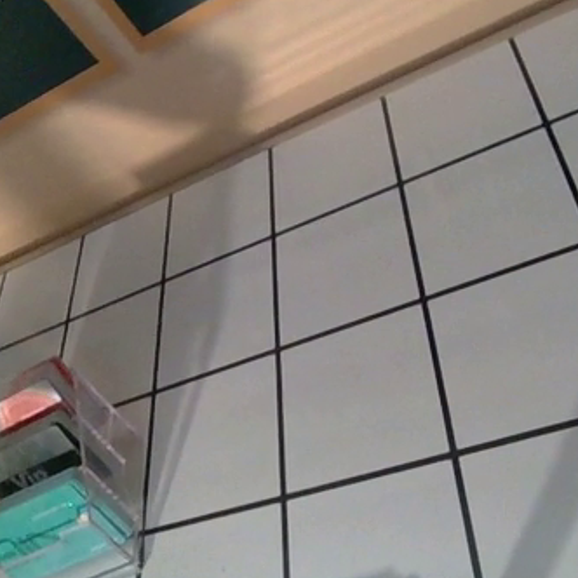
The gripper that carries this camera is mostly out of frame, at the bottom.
the teal credit card at 47,526 along-axis offset from fingertips = 23.7 centimetres
the teal credit card at 47,526 lateral offset relative to the gripper = left 15.0 centimetres
